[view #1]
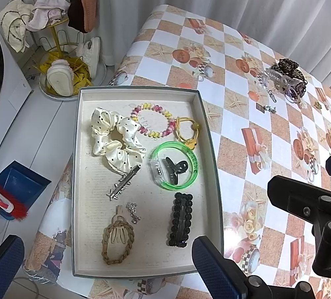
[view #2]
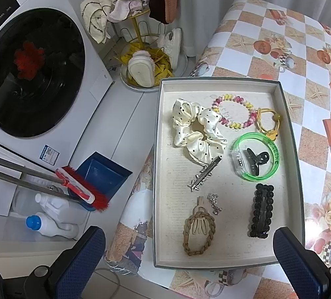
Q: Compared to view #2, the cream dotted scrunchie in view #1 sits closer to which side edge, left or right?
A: left
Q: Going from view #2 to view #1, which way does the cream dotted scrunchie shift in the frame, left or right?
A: left
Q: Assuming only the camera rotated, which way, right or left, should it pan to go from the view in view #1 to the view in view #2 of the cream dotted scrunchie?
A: left
